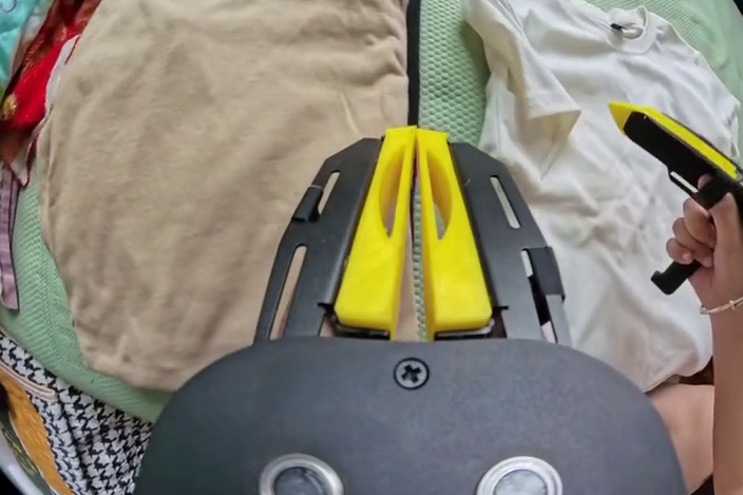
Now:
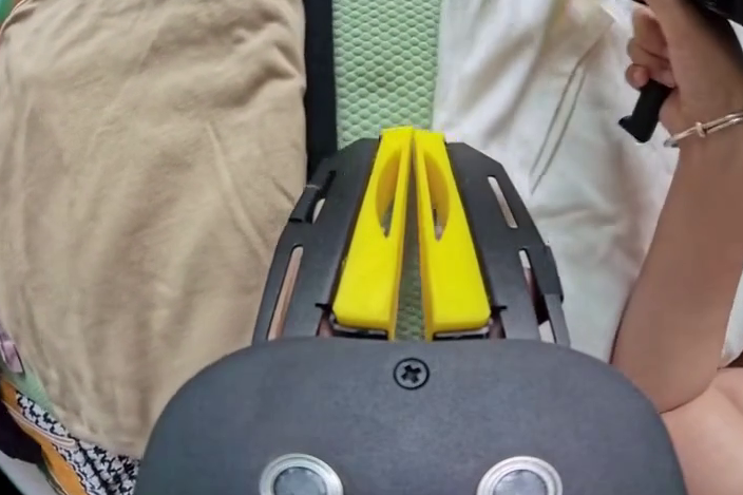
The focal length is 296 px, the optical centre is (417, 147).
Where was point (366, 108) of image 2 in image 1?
[434, 107]
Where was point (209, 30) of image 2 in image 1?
[347, 30]
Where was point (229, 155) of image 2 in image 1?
[359, 116]
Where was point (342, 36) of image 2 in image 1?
[421, 55]
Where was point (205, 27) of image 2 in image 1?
[345, 27]
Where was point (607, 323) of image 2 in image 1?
[589, 297]
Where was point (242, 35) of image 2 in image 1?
[371, 39]
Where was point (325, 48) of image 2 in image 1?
[416, 61]
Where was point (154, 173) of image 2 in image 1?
[297, 118]
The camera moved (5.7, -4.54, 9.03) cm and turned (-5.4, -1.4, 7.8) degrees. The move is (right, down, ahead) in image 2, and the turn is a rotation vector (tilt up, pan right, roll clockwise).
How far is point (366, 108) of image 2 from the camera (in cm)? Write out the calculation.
Same point in image 1: (434, 107)
Lens distortion: small
Corrected for the turn = (434, 107) rotated by (5.4, 1.4, -7.8) degrees = (434, 76)
Disparity in x = 434 − 366 = 68 px
Pixels from centre = 434 − 417 = 17 px
Depth = (focal length × move right − pixels from centre × move ahead) ÷ disparity = (296 × 5.7 − 17 × 9.03) ÷ 68 = (1687.2 − 153.51) ÷ 68 = 1533.69 ÷ 68 = 22.6 cm
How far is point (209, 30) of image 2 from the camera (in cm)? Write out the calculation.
Same point in image 1: (347, 30)
Lens distortion: too large to triangulate
Depth by eye ≈ 14.6 cm
